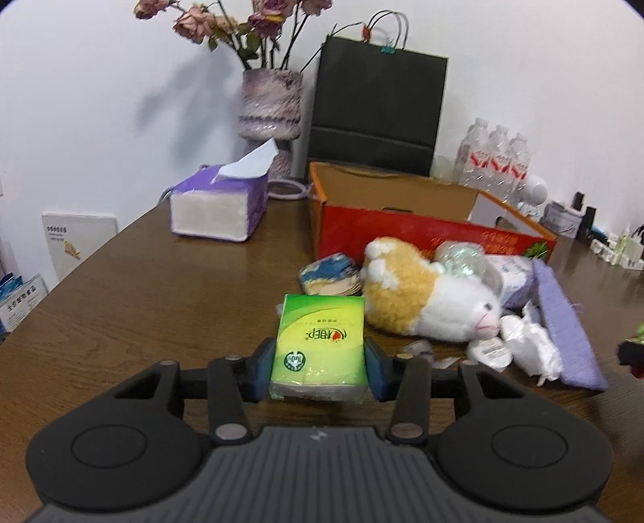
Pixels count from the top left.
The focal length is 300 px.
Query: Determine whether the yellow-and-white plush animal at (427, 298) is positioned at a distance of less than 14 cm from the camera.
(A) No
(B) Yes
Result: (A)
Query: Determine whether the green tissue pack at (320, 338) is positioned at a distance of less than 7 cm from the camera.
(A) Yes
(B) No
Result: (B)
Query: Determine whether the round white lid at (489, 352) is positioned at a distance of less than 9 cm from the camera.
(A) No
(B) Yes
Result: (A)
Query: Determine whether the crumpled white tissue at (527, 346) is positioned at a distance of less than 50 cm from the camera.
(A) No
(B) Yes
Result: (B)
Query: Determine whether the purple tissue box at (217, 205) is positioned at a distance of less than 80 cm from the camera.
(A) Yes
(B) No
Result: (A)
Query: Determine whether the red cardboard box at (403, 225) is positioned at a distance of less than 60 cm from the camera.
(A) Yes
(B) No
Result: (A)
